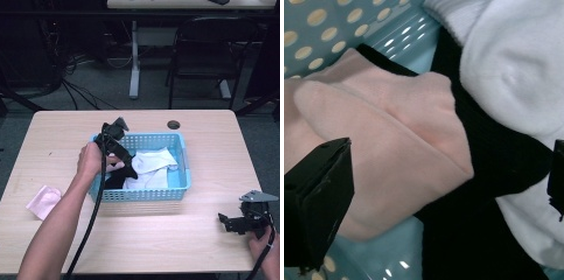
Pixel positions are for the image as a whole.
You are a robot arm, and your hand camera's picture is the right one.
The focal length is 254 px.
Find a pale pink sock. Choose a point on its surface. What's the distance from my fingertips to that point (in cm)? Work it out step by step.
Where the fingertips would meet: pixel (450, 157), depth ≈ 11.4 cm
Pale pink sock: pixel (374, 145), depth ≈ 12.2 cm
Ahead = object depth − fingertip depth = 12.2 − 11.4 = 0.8 cm
Right of the fingertips ≈ -3.6 cm
Down from the fingertips ≈ -0.5 cm
Distance = √(ahead² + right² + down²) = √(0.8² + (-3.6)² + (-0.5)²) = 3.7 cm
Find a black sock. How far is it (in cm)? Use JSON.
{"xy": [485, 175], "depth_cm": 13.0}
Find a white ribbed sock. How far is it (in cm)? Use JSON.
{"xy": [555, 64], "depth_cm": 13.2}
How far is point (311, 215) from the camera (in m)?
0.066
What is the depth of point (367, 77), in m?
0.133
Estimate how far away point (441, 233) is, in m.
0.145
